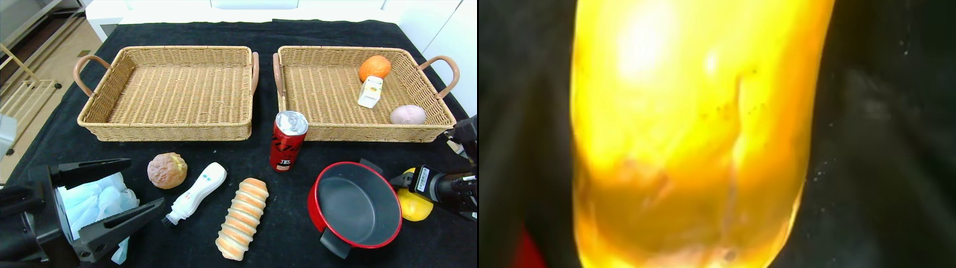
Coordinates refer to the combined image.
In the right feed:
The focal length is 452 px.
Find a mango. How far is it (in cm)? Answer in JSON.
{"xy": [700, 68], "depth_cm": 8.1}
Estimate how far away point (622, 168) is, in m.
0.090
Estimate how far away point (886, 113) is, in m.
0.103
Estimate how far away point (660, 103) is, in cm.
8.3
